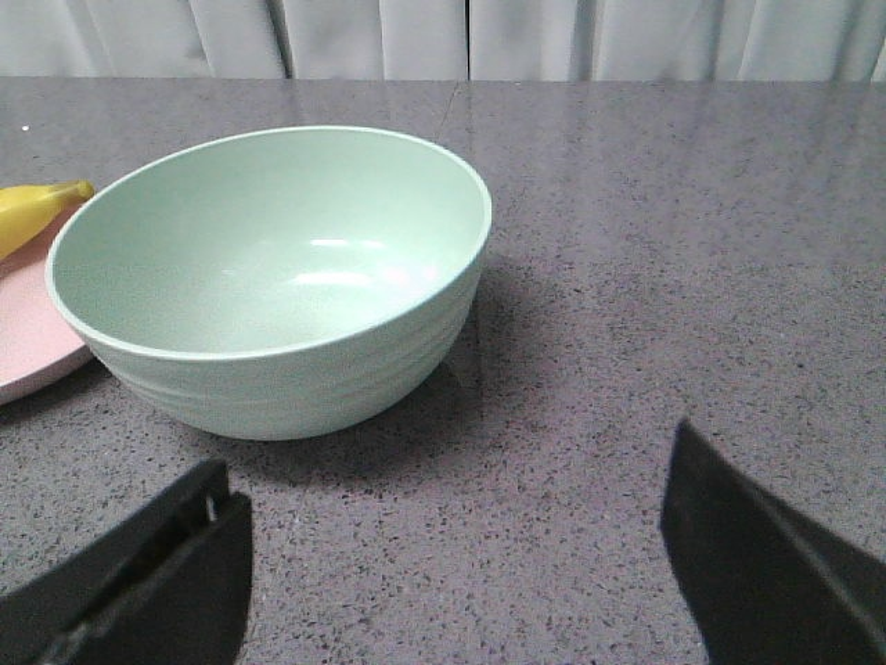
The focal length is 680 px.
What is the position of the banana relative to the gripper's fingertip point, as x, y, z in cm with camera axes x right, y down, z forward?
(-27.1, -10.3, 33.4)
